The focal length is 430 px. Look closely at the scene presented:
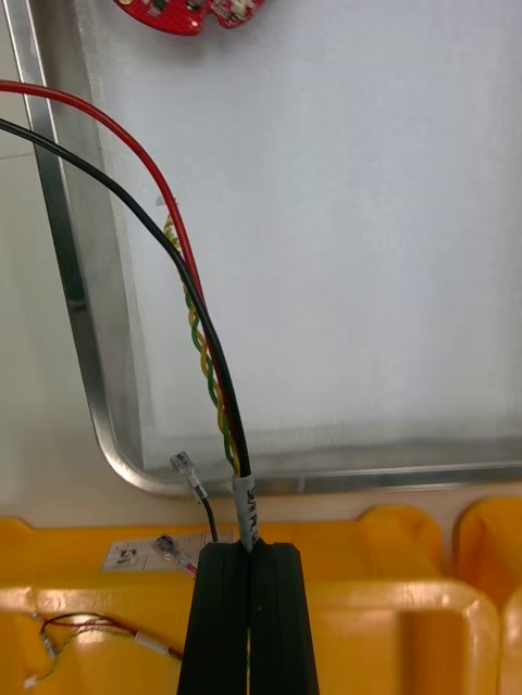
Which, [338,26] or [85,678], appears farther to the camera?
[85,678]

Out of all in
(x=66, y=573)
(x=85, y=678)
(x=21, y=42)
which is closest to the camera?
(x=21, y=42)

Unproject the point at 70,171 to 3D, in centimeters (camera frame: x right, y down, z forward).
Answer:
(-8.3, -8.0, 19.4)

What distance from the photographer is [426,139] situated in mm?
195

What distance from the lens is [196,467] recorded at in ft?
0.748

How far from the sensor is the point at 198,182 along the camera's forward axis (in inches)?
8.24

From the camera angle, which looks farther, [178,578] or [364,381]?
[364,381]

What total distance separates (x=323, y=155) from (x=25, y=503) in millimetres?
269

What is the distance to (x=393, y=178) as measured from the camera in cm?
20.0

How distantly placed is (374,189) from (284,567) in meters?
0.172

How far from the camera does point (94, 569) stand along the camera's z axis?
0.741 ft

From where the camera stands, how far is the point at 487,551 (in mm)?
228

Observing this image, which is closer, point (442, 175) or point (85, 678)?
point (442, 175)

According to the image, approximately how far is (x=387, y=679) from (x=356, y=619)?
5.0cm

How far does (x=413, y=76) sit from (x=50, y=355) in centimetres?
23.2

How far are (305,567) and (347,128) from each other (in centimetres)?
20.7

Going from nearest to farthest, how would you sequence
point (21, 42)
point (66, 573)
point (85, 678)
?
point (21, 42) < point (66, 573) < point (85, 678)

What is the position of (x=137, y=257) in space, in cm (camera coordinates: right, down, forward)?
(-5.9, -4.6, 22.1)

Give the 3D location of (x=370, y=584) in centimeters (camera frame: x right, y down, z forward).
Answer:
(5.1, 10.3, 18.3)

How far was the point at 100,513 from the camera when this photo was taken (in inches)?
10.45

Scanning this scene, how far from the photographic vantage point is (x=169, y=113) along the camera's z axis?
7.99 inches

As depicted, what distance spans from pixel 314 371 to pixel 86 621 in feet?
0.751

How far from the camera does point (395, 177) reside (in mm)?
200
